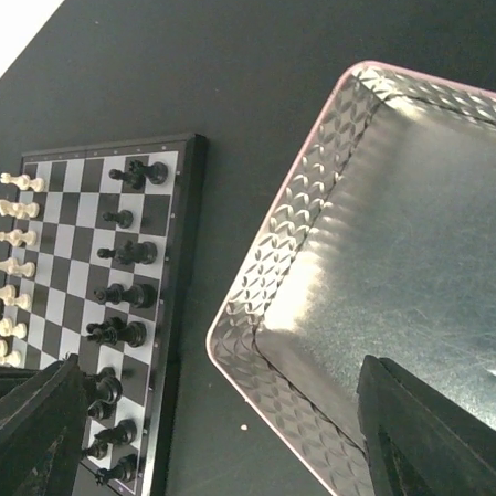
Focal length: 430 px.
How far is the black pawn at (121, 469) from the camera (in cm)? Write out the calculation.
Actual size: about 2.9 cm
Opposite edges: (96, 479), (136, 465)
Size in pixels = sqrt((136 - 96)^2 + (479 - 465)^2) = 42 px
Distance from the camera = focal length * actual size / size in pixels = 430 * 2.9 / 42 = 29.7 cm
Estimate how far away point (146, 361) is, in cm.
32.0
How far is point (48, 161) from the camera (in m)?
0.456
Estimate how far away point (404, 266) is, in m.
0.220
